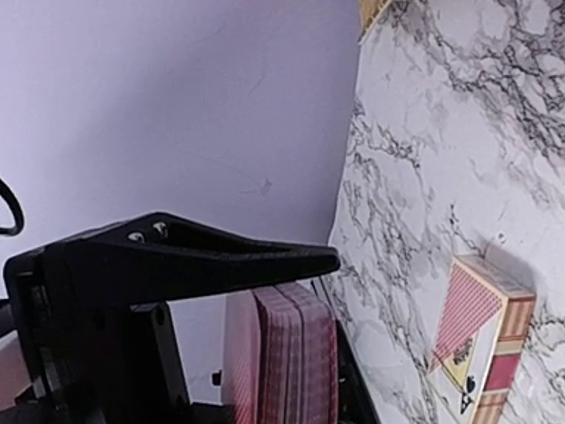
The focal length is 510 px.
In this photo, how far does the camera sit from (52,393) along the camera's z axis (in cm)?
14.5

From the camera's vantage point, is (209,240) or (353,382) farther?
(353,382)

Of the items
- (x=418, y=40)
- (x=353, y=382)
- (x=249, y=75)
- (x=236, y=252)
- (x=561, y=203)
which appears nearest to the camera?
(x=236, y=252)

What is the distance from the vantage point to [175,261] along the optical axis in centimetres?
14.3

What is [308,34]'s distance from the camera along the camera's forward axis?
55.5 cm

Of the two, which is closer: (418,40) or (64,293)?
(64,293)

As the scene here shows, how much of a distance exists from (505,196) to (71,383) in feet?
0.823

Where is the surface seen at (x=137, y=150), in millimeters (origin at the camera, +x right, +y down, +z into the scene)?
(-175, -74, 593)

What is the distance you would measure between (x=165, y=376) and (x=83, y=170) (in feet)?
1.524

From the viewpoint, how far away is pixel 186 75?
55.9 cm

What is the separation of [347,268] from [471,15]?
12.84 inches

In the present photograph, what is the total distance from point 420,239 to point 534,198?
0.148 m

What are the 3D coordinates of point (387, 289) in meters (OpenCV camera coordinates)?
(0.097, 0.071, 0.457)

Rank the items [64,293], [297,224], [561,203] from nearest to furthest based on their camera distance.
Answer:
1. [64,293]
2. [561,203]
3. [297,224]

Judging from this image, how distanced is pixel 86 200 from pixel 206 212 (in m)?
0.157

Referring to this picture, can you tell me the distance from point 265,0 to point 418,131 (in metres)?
0.249

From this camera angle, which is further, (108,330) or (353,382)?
(353,382)

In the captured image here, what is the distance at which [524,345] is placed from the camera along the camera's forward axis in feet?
0.837

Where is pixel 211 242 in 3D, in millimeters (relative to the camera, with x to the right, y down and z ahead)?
(-25, 11, 180)

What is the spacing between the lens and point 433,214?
375mm

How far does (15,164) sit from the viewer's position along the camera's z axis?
0.574 metres

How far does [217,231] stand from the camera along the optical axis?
7.19 inches

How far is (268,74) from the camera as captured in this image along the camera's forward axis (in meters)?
0.572
